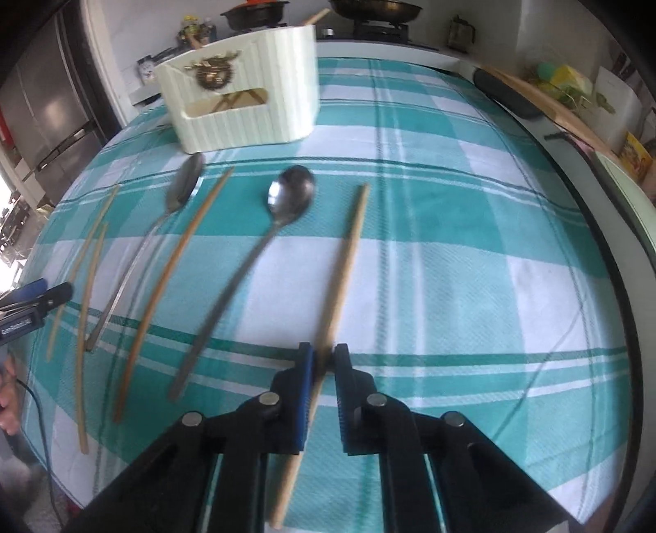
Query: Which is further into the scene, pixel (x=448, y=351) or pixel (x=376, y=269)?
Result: It's pixel (x=376, y=269).
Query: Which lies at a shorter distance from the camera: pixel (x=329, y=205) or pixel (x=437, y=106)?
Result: pixel (x=329, y=205)
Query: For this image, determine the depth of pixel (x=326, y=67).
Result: Approximately 0.413 metres.
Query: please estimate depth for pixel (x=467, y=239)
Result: It's 0.160 metres away.
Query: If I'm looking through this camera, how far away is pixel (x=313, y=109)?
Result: 0.241 metres or so.
